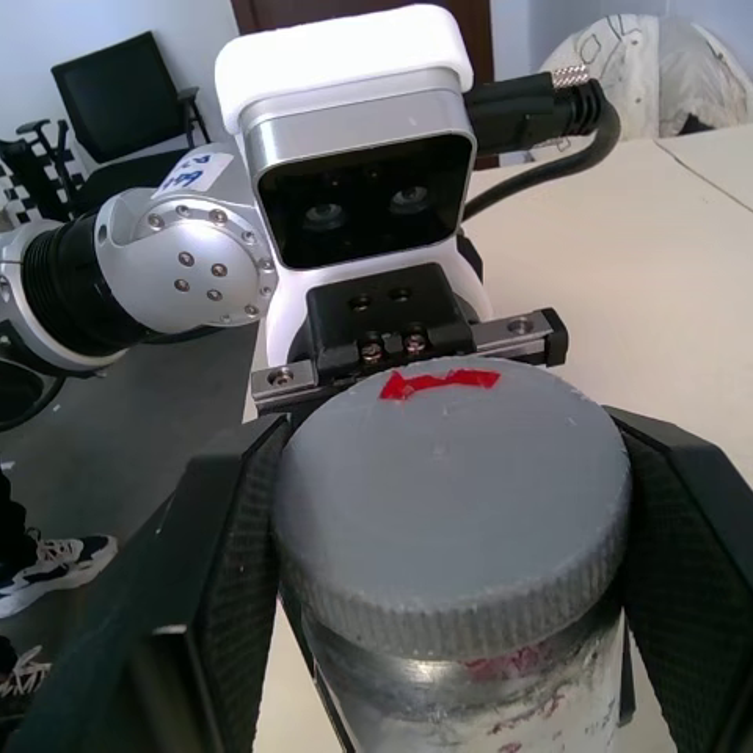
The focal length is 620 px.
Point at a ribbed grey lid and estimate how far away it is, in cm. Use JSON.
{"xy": [452, 518], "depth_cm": 7.6}
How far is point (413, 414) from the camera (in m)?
0.092
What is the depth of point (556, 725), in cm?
8.0
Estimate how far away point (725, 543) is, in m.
0.063
